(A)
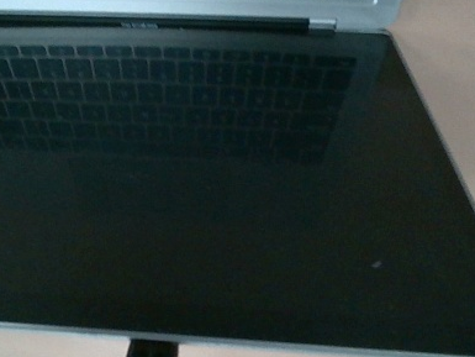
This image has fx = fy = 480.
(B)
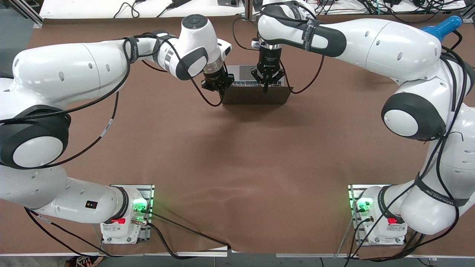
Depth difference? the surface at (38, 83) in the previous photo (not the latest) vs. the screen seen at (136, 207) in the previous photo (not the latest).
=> 5.7 centimetres.
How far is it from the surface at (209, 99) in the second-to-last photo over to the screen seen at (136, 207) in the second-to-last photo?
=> 7.6 centimetres.
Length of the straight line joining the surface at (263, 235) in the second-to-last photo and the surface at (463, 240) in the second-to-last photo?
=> 6.9 centimetres.
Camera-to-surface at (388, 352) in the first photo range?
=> 14.0 centimetres.
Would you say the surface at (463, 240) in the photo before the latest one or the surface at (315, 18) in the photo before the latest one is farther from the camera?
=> The surface at (315, 18) in the photo before the latest one.
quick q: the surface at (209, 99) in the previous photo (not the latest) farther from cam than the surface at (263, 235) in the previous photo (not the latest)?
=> Yes.
